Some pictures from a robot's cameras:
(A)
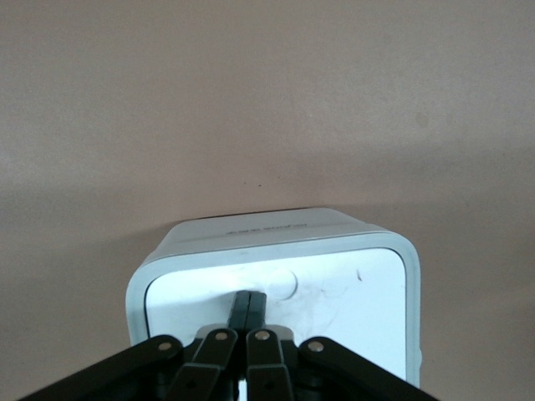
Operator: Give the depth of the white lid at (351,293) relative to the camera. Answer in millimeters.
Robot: About 160 mm.
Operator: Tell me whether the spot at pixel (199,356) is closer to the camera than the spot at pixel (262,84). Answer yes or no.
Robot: yes
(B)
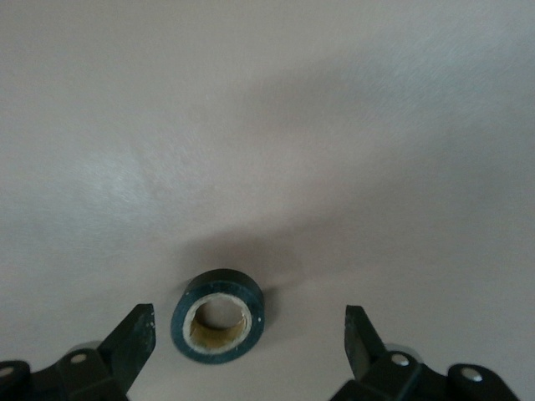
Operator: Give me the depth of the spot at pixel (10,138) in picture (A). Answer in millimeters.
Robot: Estimated at 233 mm.
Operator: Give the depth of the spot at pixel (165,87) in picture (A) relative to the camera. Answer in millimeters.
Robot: The camera is 243 mm from the spot at pixel (165,87) in picture (A).
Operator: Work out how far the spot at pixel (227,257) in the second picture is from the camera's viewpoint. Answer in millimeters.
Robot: Maybe 189 mm.
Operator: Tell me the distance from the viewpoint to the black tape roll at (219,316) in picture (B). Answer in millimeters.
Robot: It's roughly 196 mm from the lens.
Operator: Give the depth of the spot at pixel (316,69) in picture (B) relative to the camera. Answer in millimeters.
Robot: Approximately 169 mm.
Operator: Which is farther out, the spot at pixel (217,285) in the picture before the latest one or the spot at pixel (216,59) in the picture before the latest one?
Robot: The more distant is the spot at pixel (216,59) in the picture before the latest one.
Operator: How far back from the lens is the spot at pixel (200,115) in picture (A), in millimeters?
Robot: Close to 250 mm.
